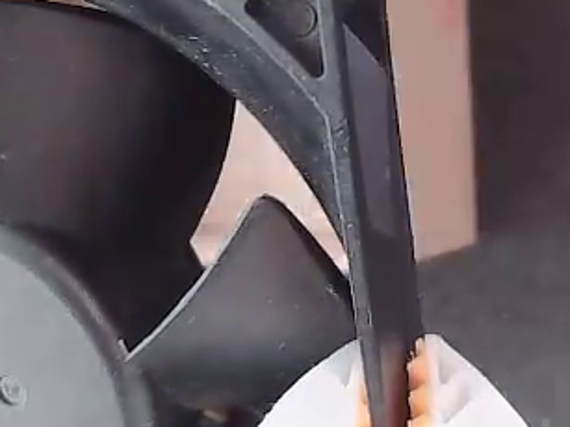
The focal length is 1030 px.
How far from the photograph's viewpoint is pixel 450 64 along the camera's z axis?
12.74 inches

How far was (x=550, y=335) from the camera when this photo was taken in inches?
13.09

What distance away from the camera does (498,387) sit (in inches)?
13.43

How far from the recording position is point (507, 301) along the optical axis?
339 mm

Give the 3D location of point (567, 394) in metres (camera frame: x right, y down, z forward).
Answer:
(0.094, 0.061, 0.330)

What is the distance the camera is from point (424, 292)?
0.353 metres

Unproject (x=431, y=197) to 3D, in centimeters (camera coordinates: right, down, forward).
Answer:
(4.3, -0.5, 29.8)

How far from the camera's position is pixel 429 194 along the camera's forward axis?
0.978 feet

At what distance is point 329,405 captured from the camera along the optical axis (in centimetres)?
13.1

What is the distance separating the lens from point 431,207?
11.73 inches

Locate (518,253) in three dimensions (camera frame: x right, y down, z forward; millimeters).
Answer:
(78, 13, 337)

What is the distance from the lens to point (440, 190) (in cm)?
30.7
